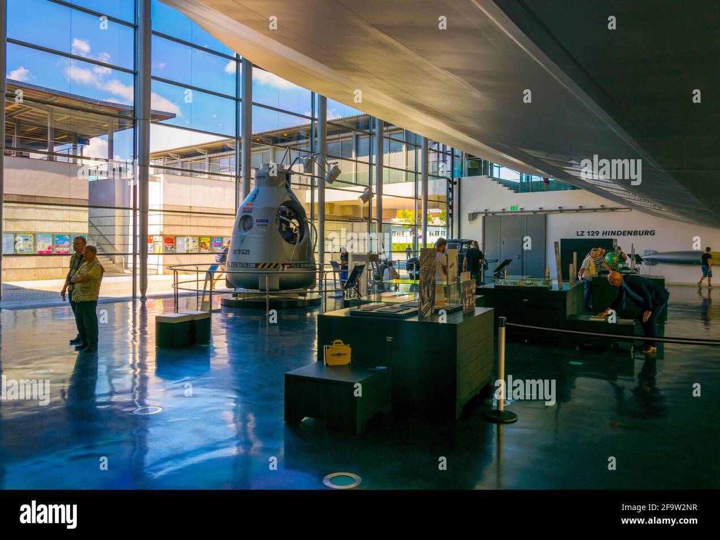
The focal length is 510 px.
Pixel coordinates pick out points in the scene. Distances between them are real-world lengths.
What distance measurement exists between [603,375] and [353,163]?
17.9 metres

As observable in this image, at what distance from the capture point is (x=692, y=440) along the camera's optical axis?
4.09 meters

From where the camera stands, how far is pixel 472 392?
199 inches

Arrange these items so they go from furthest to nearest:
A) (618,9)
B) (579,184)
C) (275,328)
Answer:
1. (579,184)
2. (275,328)
3. (618,9)

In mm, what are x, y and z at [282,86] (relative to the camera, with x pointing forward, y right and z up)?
(18649, -2825, 6660)

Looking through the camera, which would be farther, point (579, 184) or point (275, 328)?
point (579, 184)

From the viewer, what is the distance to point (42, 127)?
42.6 feet

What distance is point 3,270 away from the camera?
12320 mm

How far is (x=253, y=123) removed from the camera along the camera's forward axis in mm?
17741

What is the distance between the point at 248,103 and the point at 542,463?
53.0ft

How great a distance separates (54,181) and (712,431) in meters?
14.7

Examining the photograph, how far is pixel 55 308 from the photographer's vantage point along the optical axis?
1241cm

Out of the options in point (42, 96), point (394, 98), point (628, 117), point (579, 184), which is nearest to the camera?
point (628, 117)

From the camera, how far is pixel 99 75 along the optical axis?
14.0 m

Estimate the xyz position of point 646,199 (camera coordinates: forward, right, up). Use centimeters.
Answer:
(1440, 800, 196)

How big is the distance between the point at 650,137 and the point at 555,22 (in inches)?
94.0

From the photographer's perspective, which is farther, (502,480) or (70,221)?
(70,221)

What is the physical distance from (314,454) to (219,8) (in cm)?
372

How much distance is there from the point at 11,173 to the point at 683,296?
20.0m

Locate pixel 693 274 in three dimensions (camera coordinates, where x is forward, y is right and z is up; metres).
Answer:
(22.85, 14.77, -0.22)

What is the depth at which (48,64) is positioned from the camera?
42.6 ft

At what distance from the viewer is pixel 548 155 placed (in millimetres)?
8697

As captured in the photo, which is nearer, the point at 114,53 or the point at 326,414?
the point at 326,414
